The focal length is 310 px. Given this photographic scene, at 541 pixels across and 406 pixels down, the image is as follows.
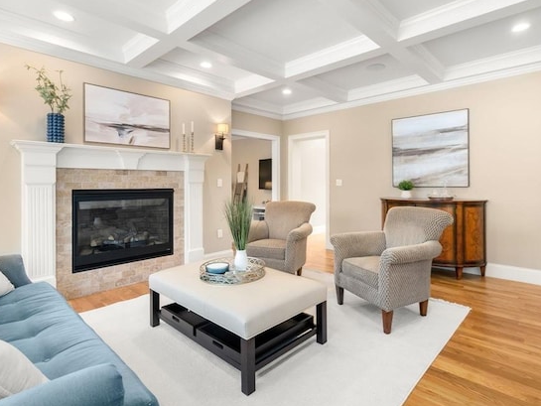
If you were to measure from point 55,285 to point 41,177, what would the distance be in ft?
3.48

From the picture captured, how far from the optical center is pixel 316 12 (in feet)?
8.59

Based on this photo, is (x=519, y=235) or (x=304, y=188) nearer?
(x=519, y=235)

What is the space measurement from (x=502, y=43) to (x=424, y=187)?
5.97 feet

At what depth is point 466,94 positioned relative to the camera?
12.5ft

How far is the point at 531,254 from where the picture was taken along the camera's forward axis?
340cm

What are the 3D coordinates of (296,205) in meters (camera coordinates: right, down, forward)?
(0.34, 0.04, 4.02)

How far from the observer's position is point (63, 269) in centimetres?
331

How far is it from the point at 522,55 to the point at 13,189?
211 inches

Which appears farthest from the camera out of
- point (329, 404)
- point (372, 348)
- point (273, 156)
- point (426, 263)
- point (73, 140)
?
point (273, 156)

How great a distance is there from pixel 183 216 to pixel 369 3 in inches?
126

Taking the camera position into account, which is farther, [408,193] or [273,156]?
[273,156]

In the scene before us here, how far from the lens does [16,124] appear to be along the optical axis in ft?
9.94

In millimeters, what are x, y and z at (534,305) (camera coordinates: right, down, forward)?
(2494, 964, 2815)

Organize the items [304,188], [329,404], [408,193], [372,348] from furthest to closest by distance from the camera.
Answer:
[304,188] > [408,193] > [372,348] > [329,404]

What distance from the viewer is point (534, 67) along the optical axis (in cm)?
329

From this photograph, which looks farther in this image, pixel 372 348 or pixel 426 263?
pixel 426 263

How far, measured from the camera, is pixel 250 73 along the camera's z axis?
13.9 ft

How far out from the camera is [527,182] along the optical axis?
3.40 meters

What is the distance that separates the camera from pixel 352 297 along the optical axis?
309 centimetres

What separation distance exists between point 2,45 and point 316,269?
400 centimetres

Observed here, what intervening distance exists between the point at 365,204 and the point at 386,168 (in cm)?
65

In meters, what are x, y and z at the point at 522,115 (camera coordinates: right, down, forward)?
(2.89, -1.00, 3.42)
